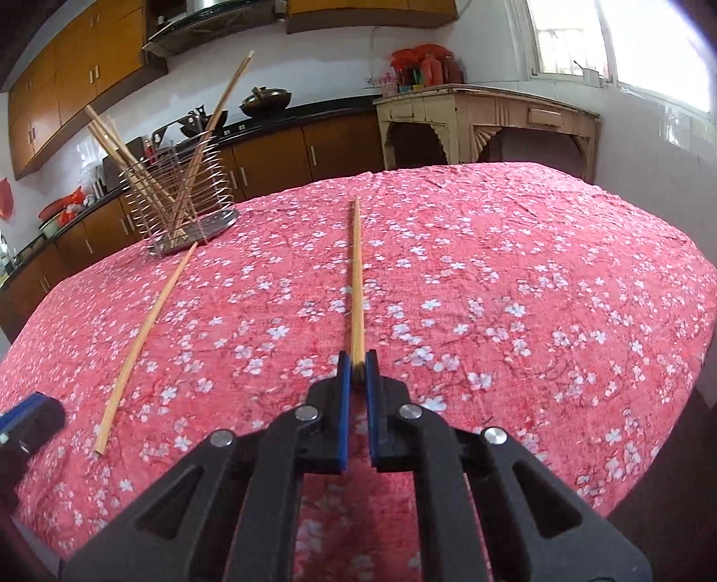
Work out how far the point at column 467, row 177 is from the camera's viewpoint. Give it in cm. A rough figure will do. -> 39
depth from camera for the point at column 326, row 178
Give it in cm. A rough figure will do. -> 140
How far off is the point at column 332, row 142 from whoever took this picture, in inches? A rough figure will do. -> 51
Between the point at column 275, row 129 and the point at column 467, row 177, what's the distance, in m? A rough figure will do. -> 1.18
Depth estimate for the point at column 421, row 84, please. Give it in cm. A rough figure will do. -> 151
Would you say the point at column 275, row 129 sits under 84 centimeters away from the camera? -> No.
